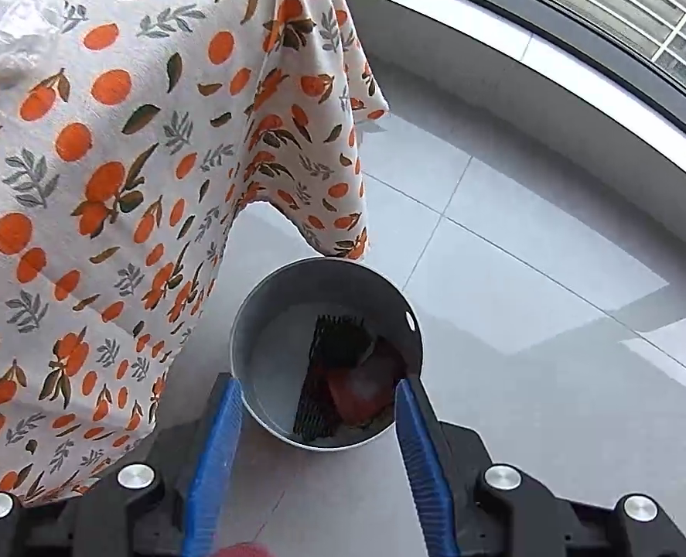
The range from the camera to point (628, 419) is 32.3 inches.
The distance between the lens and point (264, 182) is 20.4 inches.
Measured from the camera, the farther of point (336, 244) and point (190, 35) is point (336, 244).
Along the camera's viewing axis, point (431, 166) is 37.2 inches out.
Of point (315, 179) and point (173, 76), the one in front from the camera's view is point (173, 76).
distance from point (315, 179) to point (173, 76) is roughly 9.0 inches
